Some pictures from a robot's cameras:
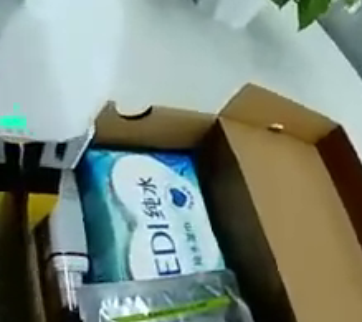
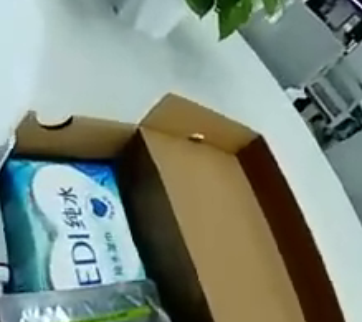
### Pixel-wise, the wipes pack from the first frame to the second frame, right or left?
left

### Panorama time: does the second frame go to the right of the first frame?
yes

